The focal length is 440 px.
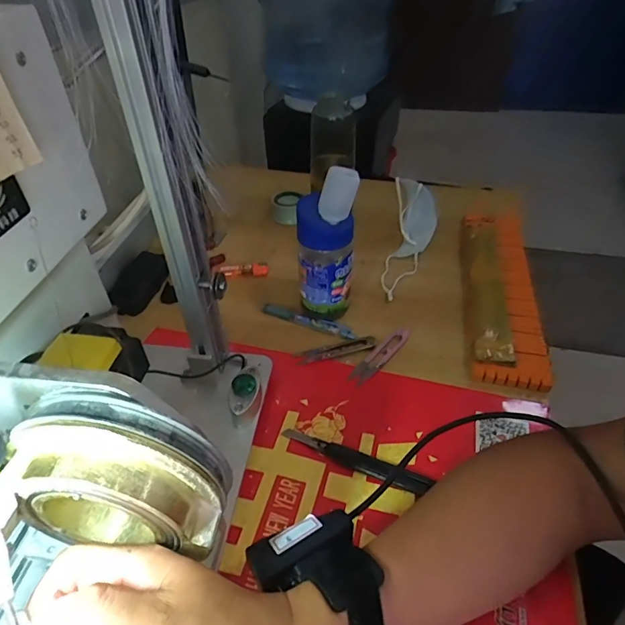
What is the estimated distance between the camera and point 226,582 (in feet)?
0.74

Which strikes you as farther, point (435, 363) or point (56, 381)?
point (435, 363)

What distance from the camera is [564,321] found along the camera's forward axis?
4.894ft

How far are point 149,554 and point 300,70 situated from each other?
0.86 metres

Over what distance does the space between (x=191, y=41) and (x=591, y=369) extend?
1.46 meters

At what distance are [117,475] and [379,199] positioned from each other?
693 mm

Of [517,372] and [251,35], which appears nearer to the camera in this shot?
[517,372]

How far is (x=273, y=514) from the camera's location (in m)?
0.39

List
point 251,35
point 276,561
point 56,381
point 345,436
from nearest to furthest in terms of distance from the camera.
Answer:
1. point 56,381
2. point 276,561
3. point 345,436
4. point 251,35

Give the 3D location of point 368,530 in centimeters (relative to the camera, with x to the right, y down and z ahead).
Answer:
(4.7, 18.4, 37.6)

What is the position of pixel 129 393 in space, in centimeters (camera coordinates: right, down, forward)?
(-9.5, 4.2, 23.0)

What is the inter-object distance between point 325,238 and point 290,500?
26.8 centimetres

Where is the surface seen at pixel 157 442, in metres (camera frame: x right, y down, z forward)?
(-0.076, 0.064, 0.219)

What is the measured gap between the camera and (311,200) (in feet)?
1.61

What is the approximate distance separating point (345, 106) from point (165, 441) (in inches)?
21.97

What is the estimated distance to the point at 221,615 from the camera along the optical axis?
0.21 m

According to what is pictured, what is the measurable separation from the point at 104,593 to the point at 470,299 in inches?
19.86

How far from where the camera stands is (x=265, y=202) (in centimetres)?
76.0

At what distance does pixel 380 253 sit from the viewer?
687 millimetres

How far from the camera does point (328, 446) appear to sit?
0.43 meters

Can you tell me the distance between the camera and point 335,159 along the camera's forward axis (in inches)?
27.90

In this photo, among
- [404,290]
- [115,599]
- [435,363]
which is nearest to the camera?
[115,599]

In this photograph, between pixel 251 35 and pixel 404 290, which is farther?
pixel 251 35
